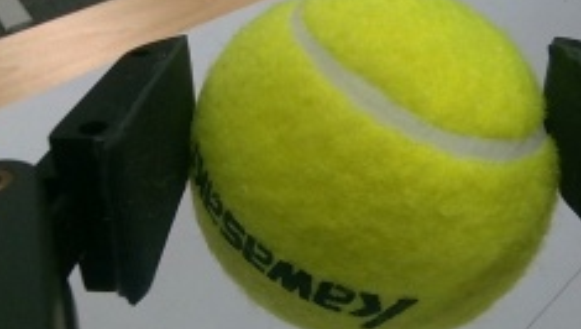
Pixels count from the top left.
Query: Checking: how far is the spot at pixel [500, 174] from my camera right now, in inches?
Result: 3.1 in
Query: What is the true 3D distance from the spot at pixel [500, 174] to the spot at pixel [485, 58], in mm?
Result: 20 mm
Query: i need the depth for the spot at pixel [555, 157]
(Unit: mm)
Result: 94 mm
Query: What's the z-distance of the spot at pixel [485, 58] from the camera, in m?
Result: 0.085 m
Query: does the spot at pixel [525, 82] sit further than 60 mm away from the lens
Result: yes
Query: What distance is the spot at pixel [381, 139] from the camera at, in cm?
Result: 7.4 cm
